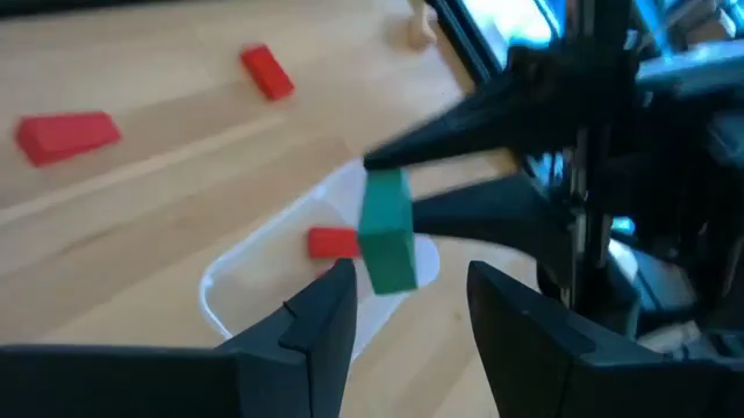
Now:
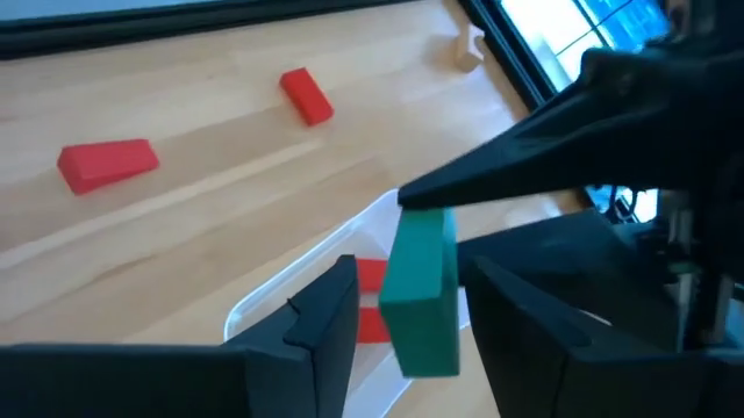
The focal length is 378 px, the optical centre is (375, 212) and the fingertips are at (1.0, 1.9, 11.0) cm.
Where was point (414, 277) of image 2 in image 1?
[383, 217]
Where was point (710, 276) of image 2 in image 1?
[598, 216]
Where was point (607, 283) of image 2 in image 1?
[530, 226]
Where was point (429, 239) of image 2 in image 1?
[391, 192]
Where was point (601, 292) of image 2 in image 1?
[526, 232]
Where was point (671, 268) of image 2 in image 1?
[571, 211]
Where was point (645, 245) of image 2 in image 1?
[555, 197]
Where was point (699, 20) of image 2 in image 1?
[584, 21]
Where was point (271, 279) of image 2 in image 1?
[241, 243]
